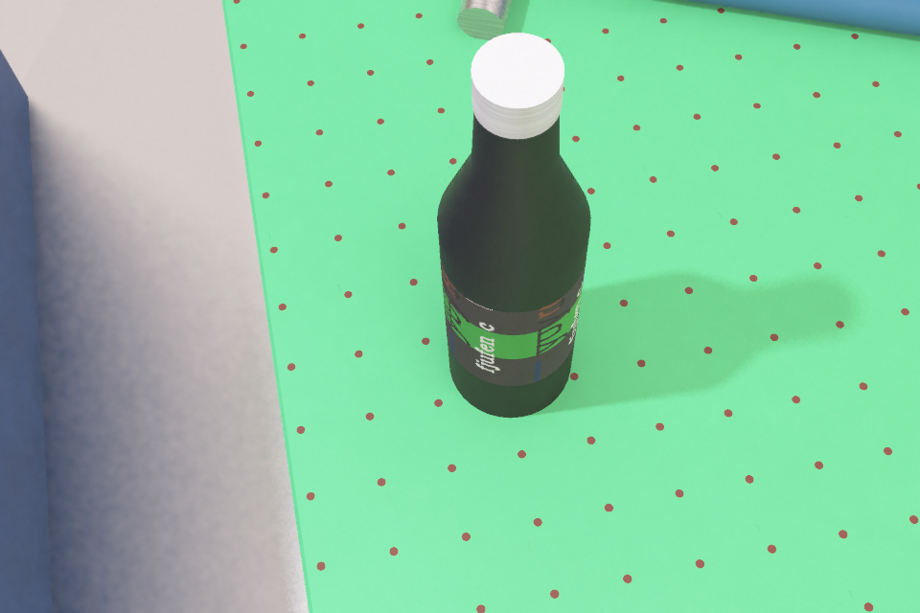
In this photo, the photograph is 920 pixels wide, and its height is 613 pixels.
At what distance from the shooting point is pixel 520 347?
1.662 ft

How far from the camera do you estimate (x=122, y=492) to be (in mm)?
1219

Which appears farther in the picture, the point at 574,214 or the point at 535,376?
the point at 535,376

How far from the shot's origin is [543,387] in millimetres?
556

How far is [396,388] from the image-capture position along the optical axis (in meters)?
0.588

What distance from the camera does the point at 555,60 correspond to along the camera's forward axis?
0.388m

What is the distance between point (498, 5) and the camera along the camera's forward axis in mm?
663

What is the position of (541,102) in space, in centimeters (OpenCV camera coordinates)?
(2.6, -6.5, 38.1)

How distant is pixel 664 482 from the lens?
0.564 meters

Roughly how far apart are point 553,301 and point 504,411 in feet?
0.361

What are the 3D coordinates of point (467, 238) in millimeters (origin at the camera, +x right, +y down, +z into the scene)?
(3, -26, 449)

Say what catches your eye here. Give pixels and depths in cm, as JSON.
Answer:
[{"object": "bottle", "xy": [513, 236], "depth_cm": 43.9}]

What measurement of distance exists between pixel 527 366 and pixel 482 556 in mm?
94

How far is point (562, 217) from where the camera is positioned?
443 millimetres

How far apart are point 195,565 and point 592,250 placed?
2.335 ft

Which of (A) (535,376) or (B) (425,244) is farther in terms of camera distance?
(B) (425,244)

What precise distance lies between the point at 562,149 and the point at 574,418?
154mm

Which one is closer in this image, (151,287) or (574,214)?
(574,214)
